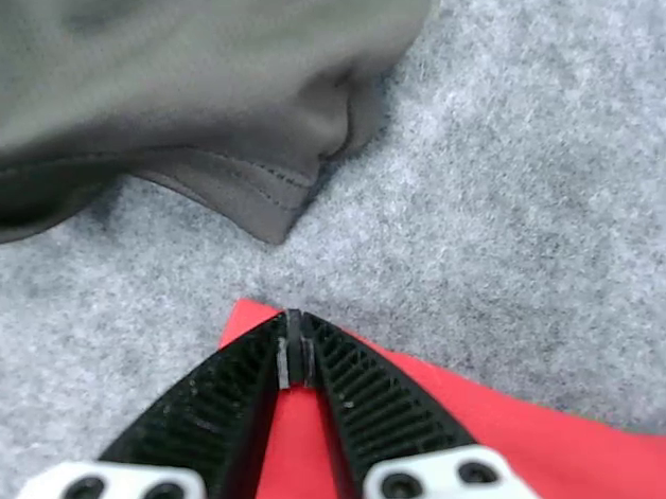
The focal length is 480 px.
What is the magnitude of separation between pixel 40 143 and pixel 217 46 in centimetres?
3.8

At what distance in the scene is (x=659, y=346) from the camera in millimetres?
150

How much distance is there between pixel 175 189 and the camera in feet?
0.419

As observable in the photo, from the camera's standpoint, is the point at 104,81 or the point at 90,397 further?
the point at 90,397

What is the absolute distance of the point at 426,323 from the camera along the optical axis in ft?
0.467

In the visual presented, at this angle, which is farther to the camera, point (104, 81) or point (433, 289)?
point (433, 289)

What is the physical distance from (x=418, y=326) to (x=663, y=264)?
0.076m

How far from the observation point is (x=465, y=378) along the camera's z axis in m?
0.137

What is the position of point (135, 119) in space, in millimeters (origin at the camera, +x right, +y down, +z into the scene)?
(-38, -25, 91)

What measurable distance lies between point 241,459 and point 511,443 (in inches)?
3.22

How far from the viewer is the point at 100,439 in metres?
0.132

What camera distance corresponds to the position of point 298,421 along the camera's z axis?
0.411 ft

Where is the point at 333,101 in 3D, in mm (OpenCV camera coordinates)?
(0, -33, 108)

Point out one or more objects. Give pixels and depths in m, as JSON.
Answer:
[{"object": "grey-green cloth", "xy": [153, 92], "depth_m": 0.090}]

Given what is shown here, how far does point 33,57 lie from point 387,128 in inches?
3.41

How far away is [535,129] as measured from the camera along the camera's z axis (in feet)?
0.464

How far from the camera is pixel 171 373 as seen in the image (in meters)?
0.133
